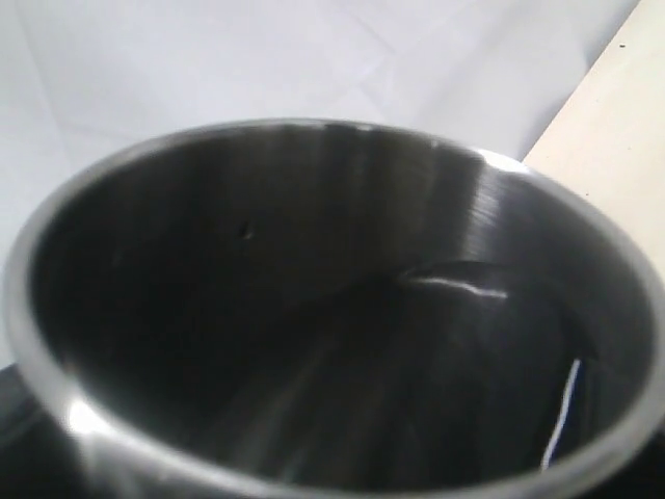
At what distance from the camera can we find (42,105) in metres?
0.335

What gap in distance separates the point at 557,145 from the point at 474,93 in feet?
0.317

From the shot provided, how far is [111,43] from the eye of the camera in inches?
13.91

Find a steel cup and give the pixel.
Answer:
(313, 313)

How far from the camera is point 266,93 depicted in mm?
404

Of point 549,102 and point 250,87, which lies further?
point 549,102

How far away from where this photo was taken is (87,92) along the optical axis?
347 millimetres

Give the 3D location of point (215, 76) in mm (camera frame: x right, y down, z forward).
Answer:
(-86, -112, 385)

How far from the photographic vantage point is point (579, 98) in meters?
0.535

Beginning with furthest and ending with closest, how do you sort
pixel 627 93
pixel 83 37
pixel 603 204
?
pixel 627 93
pixel 603 204
pixel 83 37

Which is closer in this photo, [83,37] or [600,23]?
[83,37]

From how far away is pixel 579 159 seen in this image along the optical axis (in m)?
0.468

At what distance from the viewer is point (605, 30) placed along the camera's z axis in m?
0.569

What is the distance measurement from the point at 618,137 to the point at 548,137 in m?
0.076

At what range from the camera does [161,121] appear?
0.368 metres

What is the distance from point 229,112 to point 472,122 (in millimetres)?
243

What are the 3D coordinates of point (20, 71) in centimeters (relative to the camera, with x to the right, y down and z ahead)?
(-19.8, -9.9, 32.9)

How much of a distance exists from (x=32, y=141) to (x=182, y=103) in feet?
0.328
